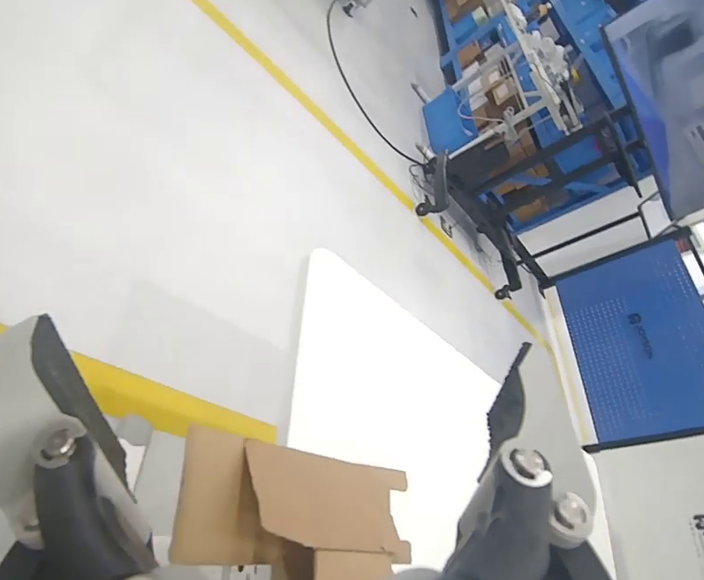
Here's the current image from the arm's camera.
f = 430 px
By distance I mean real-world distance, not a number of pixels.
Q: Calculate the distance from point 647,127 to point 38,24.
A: 2.54 metres.
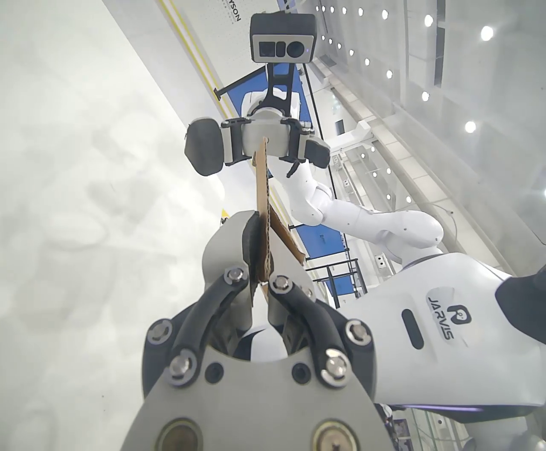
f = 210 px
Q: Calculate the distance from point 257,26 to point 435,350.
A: 0.51 metres.
